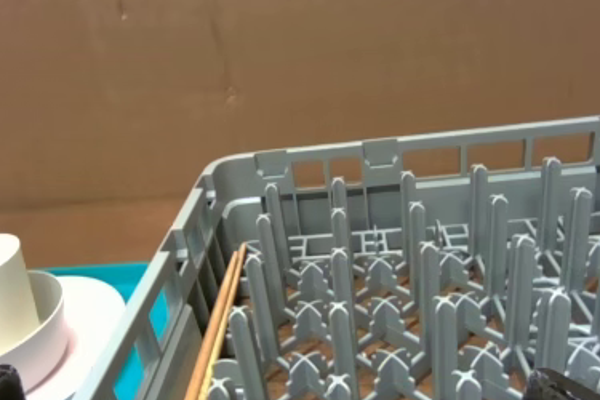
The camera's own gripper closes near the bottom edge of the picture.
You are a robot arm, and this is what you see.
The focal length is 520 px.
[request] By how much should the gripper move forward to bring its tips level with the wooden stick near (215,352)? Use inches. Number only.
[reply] 8
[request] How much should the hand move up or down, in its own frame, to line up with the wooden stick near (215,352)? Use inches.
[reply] down 6
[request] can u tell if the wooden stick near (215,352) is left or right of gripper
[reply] left
